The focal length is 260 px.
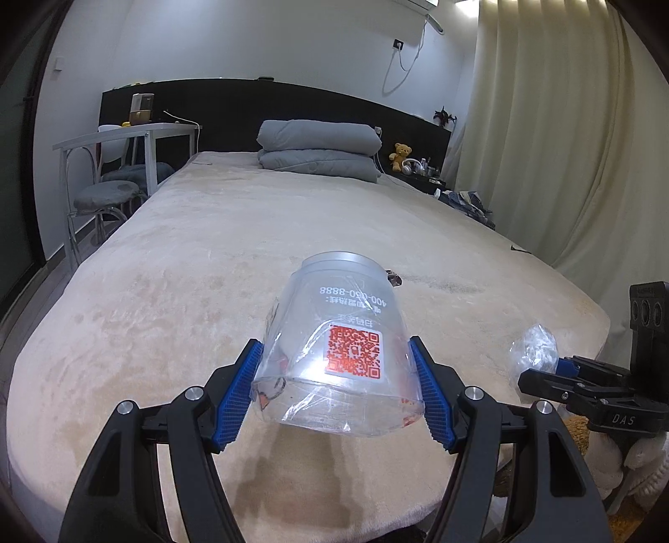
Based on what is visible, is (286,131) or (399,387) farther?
(286,131)

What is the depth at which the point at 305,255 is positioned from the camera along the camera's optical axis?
0.428m

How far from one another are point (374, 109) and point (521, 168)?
1207 millimetres

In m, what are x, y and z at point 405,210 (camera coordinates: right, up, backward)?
(0.248, 0.245, -0.881)

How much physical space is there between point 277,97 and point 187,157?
0.777 m

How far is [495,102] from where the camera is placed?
1.341 m

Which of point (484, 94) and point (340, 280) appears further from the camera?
point (484, 94)

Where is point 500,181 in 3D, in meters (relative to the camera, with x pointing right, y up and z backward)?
(1.180, 0.699, -1.490)

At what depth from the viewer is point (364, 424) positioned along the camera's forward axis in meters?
0.085

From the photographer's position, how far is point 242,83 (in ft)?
4.384

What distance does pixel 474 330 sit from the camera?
1.144 feet

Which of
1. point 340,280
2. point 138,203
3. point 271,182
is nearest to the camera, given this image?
point 340,280

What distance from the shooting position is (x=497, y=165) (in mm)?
1518

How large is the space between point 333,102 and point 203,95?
966 millimetres

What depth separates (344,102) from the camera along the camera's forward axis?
5.385 ft

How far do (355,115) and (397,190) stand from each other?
881 millimetres

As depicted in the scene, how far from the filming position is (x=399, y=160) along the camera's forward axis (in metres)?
1.964

